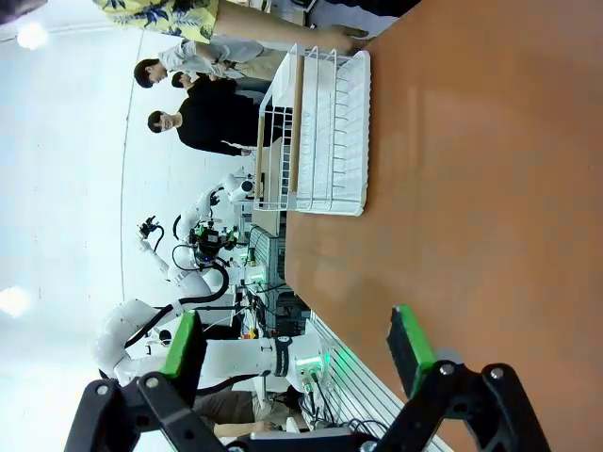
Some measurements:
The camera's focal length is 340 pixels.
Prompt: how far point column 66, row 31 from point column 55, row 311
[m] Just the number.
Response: 3.861

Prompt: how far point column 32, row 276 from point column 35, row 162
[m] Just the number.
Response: 1.503

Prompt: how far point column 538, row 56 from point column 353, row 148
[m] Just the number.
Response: 0.437

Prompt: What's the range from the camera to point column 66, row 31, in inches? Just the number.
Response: 130.8

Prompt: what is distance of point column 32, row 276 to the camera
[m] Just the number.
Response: 3.499

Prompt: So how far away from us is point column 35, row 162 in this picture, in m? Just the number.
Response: 3.416

